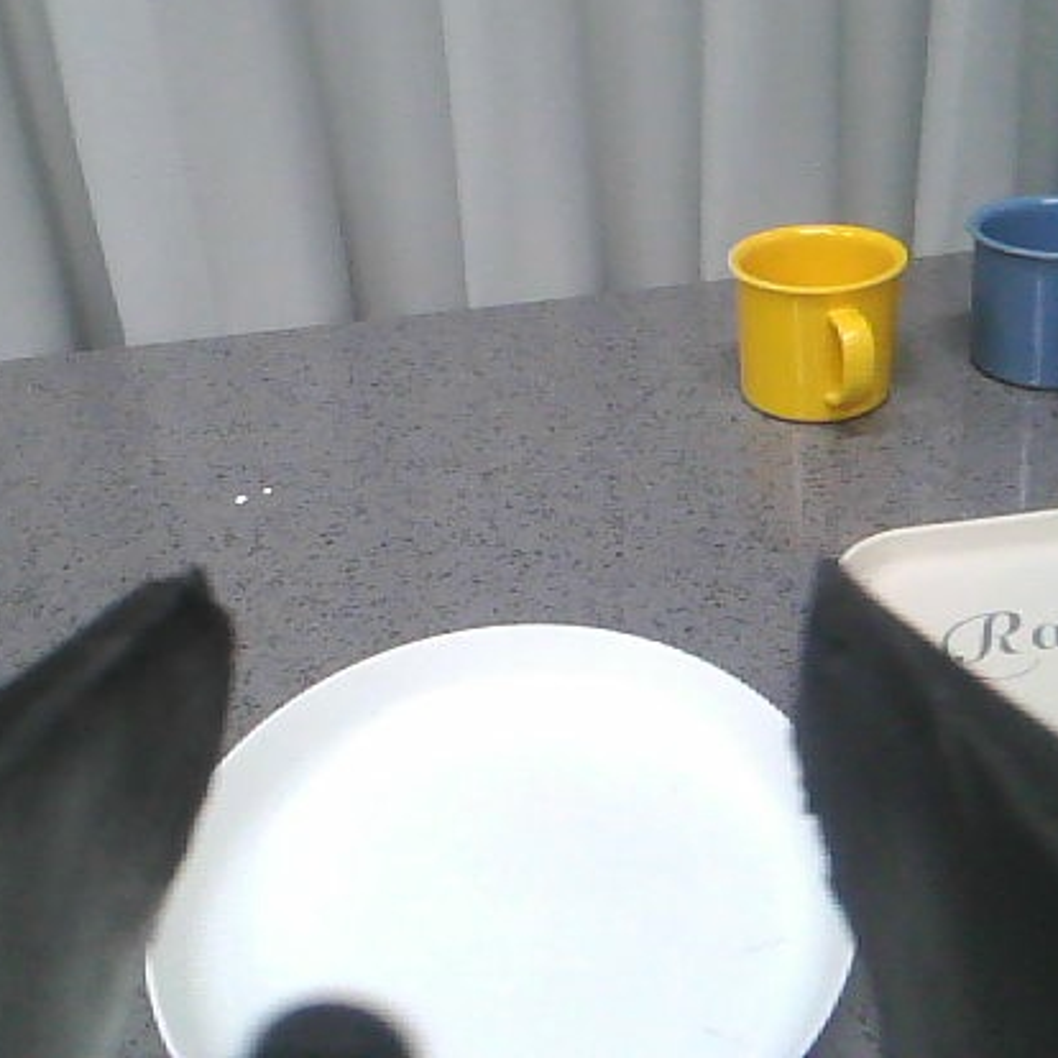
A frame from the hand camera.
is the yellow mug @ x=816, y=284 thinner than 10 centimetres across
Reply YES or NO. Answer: YES
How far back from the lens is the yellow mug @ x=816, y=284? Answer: Around 58.7 centimetres
